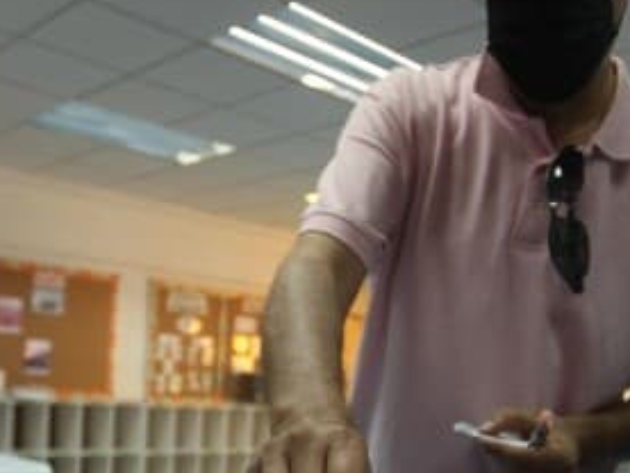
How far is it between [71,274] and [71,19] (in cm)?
347

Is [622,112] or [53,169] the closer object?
[622,112]

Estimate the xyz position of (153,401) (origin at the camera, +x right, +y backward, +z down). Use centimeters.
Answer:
(-144, -697, 148)

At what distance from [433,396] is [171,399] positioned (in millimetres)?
6708

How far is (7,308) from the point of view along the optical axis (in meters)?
6.29

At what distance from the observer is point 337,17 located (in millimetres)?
3420

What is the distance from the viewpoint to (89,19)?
3.57m

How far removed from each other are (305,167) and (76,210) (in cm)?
222

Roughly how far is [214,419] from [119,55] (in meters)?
4.16

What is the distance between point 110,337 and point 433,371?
6355mm

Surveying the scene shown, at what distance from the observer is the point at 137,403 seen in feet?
21.7

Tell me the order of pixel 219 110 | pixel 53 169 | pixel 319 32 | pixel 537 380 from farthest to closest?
pixel 53 169
pixel 219 110
pixel 319 32
pixel 537 380

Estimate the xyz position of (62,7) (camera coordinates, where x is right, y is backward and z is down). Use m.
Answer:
(-1.06, -3.48, -0.95)

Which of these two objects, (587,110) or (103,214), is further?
(103,214)

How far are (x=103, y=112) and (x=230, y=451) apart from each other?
3.56m

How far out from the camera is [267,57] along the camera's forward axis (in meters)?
4.00

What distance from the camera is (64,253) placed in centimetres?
662

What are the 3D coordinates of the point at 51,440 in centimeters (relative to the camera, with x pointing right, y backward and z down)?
(-212, -623, 164)

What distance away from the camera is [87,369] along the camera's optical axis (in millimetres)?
6687

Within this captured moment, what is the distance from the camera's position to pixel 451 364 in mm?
858

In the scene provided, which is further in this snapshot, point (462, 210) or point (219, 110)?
point (219, 110)

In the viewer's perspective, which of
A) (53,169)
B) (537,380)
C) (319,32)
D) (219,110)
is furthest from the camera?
(53,169)

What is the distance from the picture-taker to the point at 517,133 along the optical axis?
0.90m
